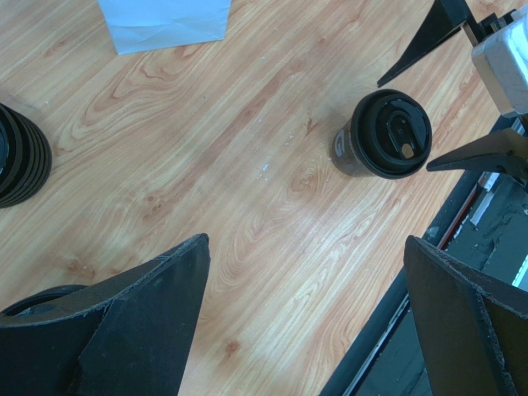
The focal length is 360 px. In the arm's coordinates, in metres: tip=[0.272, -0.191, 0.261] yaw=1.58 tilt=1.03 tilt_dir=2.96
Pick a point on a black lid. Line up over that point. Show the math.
Black lid: at (392, 121)
Where the gripper would land: (238, 246)
Gap right in the picture ≈ 0.128 m
Gap up in the picture ≈ 0.119 m
Picture right, in the arm's axes = (cos(yaw), sin(yaw)) = (cos(1.58), sin(1.58)) = (-0.009, 1.000)
Picture up, in the arm's axes = (-sin(yaw), cos(yaw)) = (-1.000, -0.009)
Move = gap right × picture right + gap up × picture up = 0.128 × (-0.009, 1.000) + 0.119 × (-1.000, -0.009) = (-0.120, 0.127) m
New position = tip + move = (0.272, -0.191) + (-0.120, 0.127) = (0.152, -0.064) m
Distance to move = √((-0.120)² + 0.127²) = 0.175 m
Lined up before the move (within 0.02 m)? 0.175 ≥ 0.02, so no
